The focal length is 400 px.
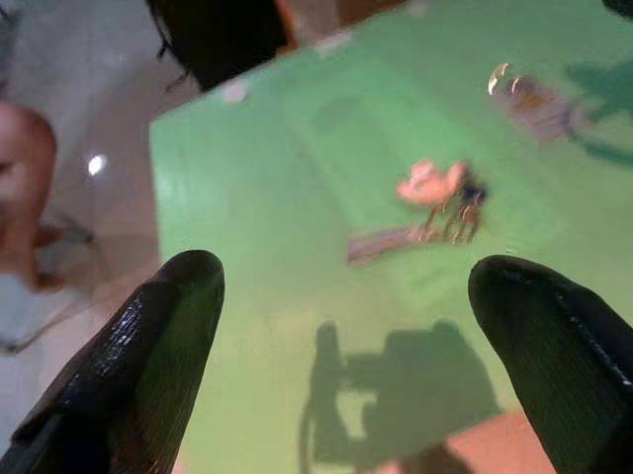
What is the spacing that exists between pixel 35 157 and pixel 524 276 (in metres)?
1.039

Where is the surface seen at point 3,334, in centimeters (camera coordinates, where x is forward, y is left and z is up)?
(98.9, 78.7, -23.6)

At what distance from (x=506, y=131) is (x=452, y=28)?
0.611 ft

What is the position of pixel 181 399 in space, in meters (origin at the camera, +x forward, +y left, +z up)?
(0.076, 0.026, -0.030)

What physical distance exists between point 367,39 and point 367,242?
0.307 meters

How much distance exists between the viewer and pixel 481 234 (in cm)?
29.3

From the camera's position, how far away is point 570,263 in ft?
0.869

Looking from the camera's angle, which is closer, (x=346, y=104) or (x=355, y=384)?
(x=355, y=384)

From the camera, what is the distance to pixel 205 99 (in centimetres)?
49.7

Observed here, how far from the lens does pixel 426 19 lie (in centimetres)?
47.7

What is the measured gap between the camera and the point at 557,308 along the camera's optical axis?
7.2cm

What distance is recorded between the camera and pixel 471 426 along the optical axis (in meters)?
0.229

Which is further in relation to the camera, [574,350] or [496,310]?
[496,310]

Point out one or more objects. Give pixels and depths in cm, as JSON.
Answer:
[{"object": "keys", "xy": [534, 93], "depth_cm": 36.0}]

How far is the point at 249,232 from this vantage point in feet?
1.154

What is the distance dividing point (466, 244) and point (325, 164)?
15.2 cm

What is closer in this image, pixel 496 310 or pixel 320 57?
pixel 496 310

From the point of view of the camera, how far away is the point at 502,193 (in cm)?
30.8
